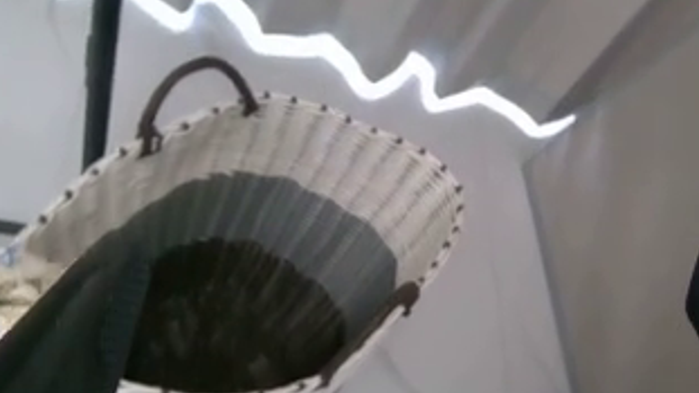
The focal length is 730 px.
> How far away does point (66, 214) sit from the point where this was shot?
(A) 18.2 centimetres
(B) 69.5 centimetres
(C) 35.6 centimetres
B
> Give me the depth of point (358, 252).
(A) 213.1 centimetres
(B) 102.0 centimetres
B
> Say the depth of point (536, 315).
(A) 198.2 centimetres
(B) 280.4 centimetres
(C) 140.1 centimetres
C
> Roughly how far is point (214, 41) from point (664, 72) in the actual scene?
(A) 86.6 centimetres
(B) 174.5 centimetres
A
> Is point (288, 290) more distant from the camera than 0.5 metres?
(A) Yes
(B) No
A
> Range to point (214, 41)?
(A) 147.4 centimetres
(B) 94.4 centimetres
A
